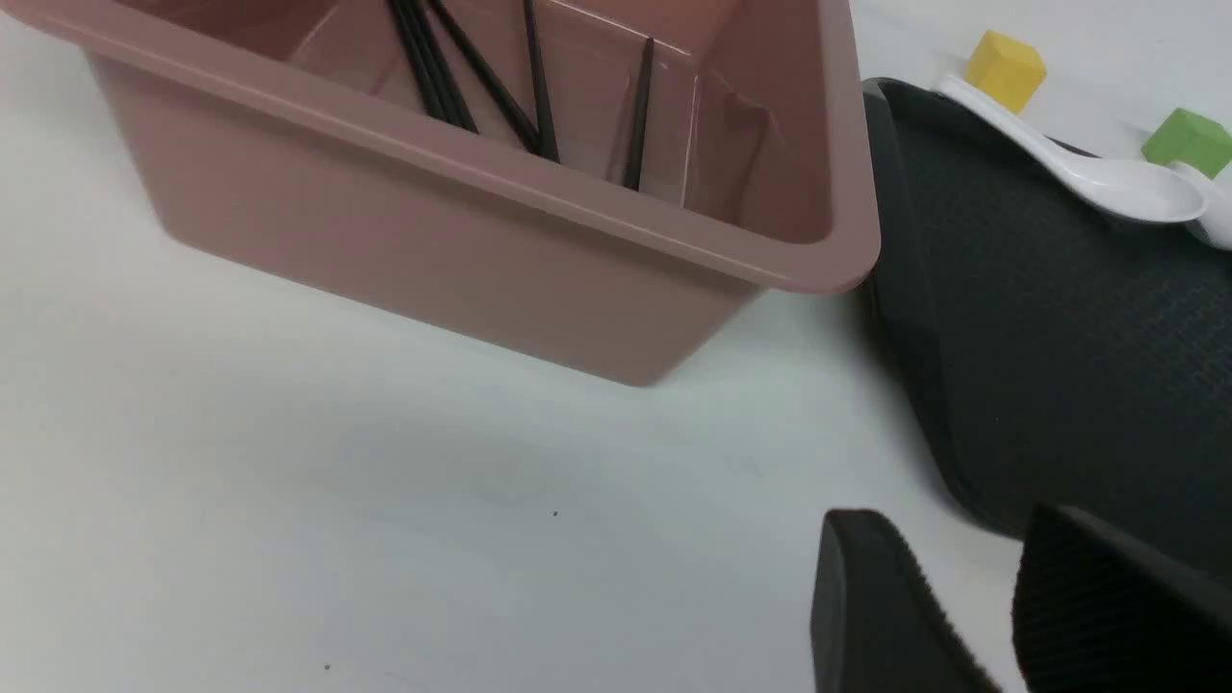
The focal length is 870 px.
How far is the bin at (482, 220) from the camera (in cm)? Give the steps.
Actual size ~ 20.7 cm
Edge pixels: (147, 192), (872, 192)
Size in pixels = 872 - 147 = 725 px
Distance = focal length * actual size / size in pixels = 870 * 20.7 / 725 = 24.8 cm
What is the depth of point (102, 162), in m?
0.284
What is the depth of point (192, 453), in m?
0.229
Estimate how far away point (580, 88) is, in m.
0.412
